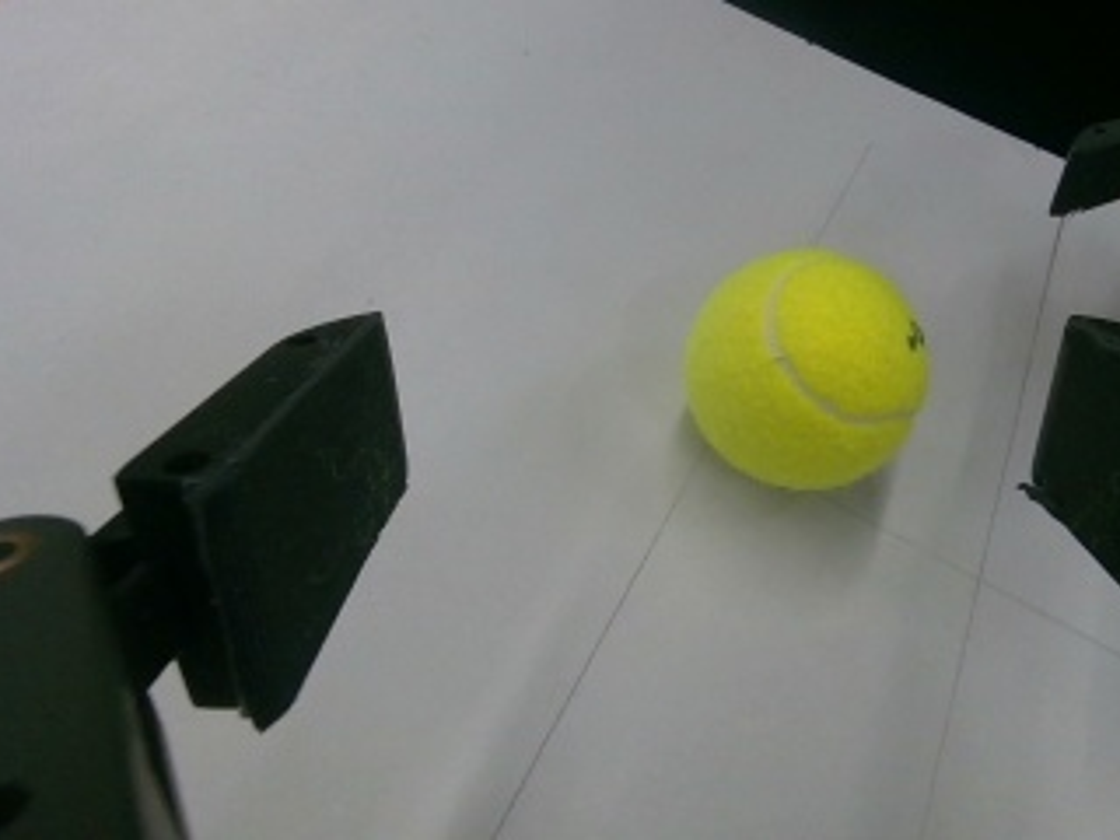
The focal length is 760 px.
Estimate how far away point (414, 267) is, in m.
0.248
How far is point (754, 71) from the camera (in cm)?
36.5
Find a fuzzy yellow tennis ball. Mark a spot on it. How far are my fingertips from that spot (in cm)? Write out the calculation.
Where the fingertips would meet: at (704, 387), depth: about 10.8 cm
Fuzzy yellow tennis ball: at (810, 355), depth: about 18.6 cm
Forward = object depth - fingertip depth = 18.6 - 10.8 = 7.8 cm
Right of the fingertips: about 2.9 cm
Down from the fingertips: about -1.1 cm
Straight-line distance = sqrt(forward^2 + right^2 + down^2) = sqrt(7.8^2 + 2.9^2 + (-1.1)^2) = 8.4 cm
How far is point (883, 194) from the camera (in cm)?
33.2
